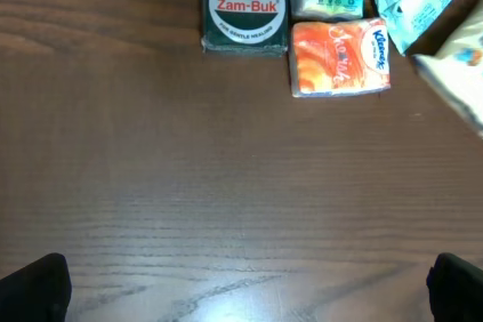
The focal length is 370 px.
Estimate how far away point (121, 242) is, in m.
0.287
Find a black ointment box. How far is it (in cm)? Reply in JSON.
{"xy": [246, 7], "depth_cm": 26.9}
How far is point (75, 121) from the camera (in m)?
0.280
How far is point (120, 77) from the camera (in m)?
0.283
